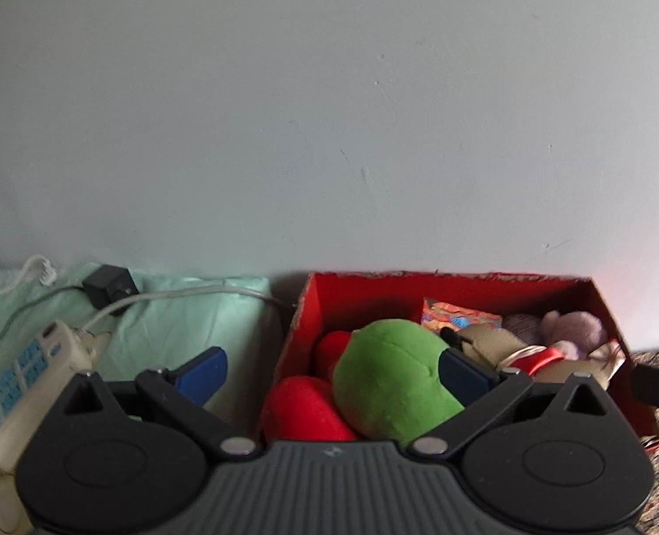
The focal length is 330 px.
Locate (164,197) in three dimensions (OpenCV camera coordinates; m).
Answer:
(-0.170, -0.073, 0.302)

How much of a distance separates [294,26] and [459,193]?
186 mm

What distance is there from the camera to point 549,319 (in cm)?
24.8

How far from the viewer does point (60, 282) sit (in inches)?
14.05

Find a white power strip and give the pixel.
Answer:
[27, 374]

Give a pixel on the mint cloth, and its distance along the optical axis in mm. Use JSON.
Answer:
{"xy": [185, 313], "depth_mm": 283}

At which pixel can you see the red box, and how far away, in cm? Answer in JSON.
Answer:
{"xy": [458, 287], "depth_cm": 28.9}

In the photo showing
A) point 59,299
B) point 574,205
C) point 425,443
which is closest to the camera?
point 425,443

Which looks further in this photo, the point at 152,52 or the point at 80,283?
the point at 80,283

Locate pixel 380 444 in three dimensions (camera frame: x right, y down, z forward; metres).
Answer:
(0.011, 0.037, 0.061)

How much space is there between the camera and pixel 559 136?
0.647 ft

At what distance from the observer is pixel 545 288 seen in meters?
0.268

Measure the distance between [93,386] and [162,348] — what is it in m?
0.196

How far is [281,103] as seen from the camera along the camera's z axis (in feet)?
0.770

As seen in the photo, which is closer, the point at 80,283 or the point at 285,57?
the point at 285,57

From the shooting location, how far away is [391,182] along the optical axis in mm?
255

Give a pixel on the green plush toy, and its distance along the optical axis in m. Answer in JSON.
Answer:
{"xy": [392, 370], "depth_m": 0.169}

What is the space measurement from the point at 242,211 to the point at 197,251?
0.079m

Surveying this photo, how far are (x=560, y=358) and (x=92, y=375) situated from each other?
0.846ft

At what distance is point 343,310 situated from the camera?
33.2cm

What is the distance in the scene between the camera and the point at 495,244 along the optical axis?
0.869 ft
